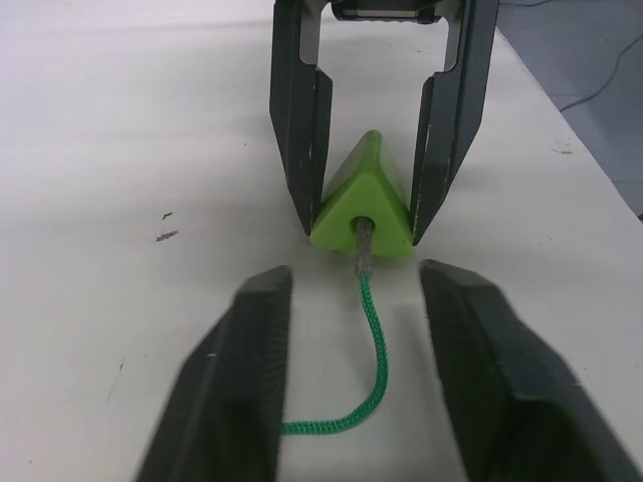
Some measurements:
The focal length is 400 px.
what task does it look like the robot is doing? Threading a cord through a block
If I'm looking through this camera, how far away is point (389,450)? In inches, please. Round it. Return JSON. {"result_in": 4}
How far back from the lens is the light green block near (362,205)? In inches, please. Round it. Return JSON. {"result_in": 4}
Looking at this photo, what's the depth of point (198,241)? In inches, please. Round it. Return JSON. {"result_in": 5}
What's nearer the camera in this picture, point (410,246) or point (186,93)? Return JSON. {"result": "point (410,246)"}
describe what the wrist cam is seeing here Two dark gripper fingers come in from the bottom edge over a scuffed white tabletop. Ahead of them, another black gripper reaches down from the top and has its jaws around a green block, with a green cord running out of a hole in the block. A grey surface with a thin dark cable shows at the top right.
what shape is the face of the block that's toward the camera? Roughly triangular, with rounded corners
